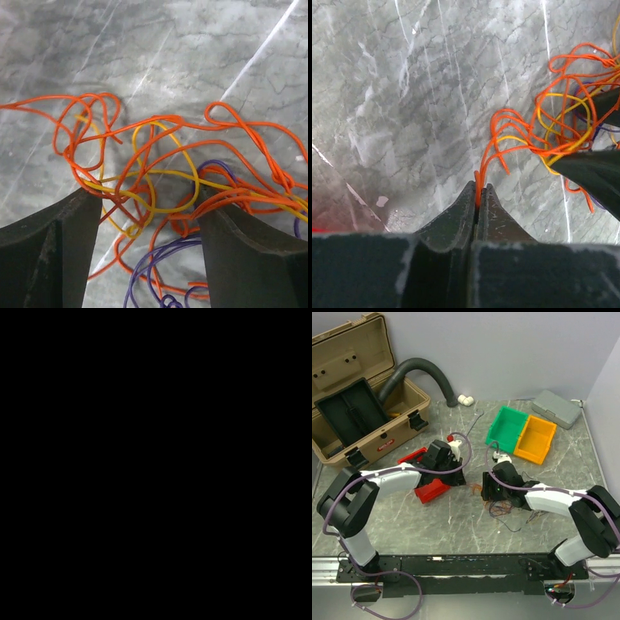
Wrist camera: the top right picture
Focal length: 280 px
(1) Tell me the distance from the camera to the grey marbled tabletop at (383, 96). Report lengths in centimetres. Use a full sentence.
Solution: From where the picture was taken, the grey marbled tabletop at (383, 96) is about 17.0 cm away.
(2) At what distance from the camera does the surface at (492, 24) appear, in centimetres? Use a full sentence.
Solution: Along the camera's viewing axis, the surface at (492, 24) is 18.7 cm out.
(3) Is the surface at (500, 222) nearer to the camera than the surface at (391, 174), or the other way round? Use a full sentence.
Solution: Between the surface at (391, 174) and the surface at (500, 222), the one more in the foreground is the surface at (500, 222).
